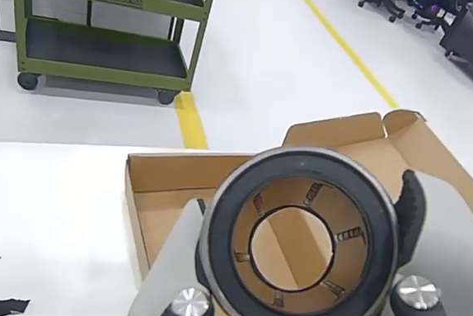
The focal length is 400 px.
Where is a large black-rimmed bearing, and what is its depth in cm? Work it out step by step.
Pixel: (326, 184)
Edges: (198, 247), (397, 247)
Size in pixels = 397 − 198 = 199 px
Real size ≈ 5.0 cm
Distance from the camera = focal length × real size / size in pixels = 400 × 5.0 / 199 = 10.1 cm
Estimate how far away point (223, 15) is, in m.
2.438
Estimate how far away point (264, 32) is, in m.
2.461
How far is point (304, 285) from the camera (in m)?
0.529
